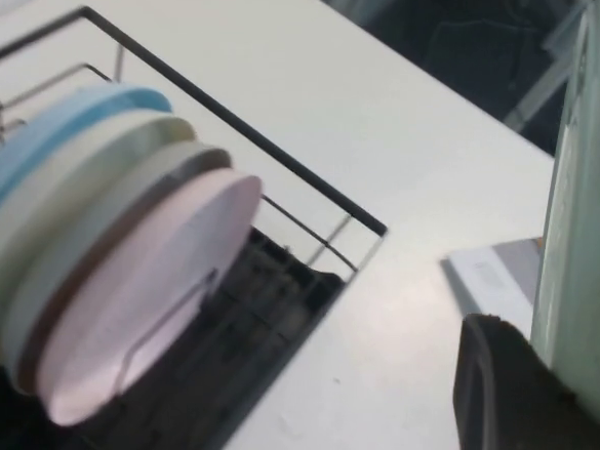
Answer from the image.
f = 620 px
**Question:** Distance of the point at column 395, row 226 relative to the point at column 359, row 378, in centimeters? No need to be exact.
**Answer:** 17

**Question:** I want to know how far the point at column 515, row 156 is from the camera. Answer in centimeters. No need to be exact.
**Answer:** 71

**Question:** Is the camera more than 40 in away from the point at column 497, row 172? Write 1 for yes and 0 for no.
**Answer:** 0

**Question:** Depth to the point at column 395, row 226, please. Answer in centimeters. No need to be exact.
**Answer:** 62

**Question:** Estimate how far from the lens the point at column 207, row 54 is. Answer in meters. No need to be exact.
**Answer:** 0.72

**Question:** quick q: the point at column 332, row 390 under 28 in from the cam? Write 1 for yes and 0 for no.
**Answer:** 1

